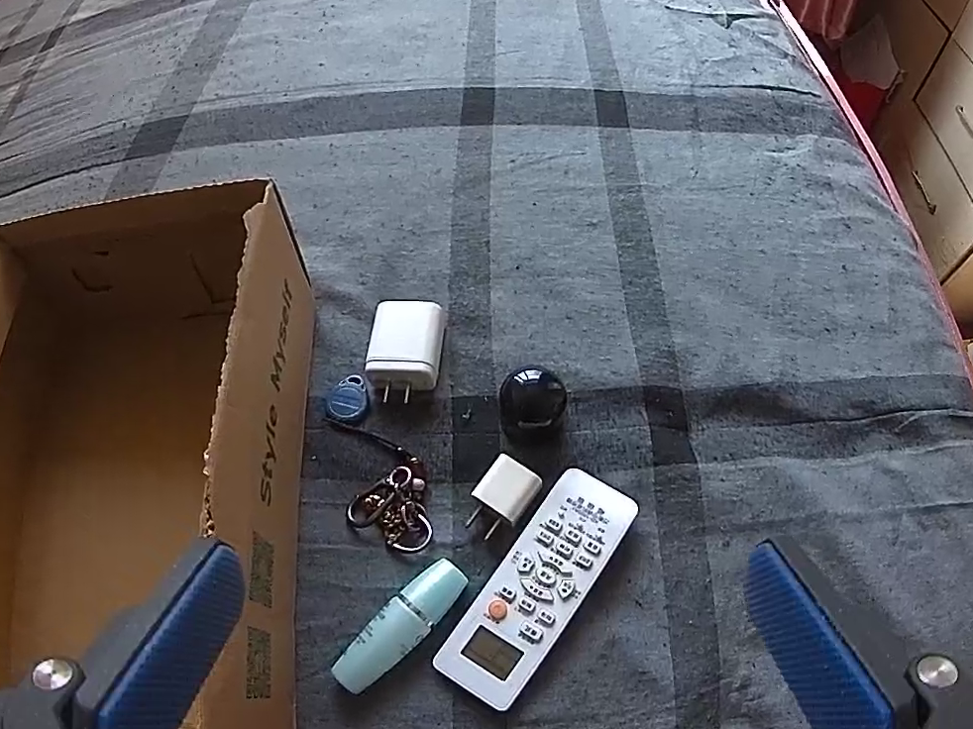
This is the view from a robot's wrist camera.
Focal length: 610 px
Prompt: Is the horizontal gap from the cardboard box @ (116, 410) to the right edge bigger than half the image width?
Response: yes

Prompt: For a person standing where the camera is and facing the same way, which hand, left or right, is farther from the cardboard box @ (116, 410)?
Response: right

